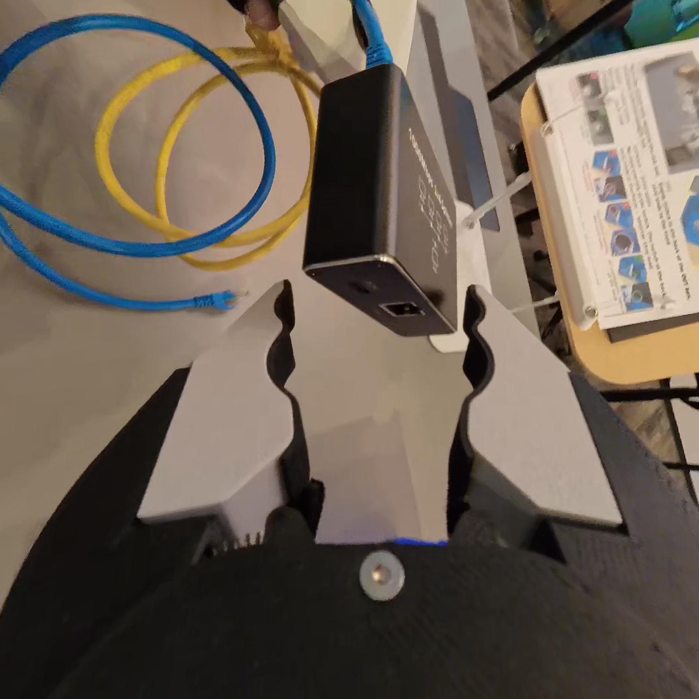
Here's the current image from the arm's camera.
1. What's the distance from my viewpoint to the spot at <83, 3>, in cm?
Somewhere near 27.1 cm.
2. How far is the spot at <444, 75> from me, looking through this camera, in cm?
57.8 cm from the camera.
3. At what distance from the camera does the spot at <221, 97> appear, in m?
Its depth is about 0.328 m.
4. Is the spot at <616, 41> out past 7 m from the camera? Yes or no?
No
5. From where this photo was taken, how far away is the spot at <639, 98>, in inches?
About 13.6 in.
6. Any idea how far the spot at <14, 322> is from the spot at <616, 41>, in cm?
The distance is about 612.2 cm.
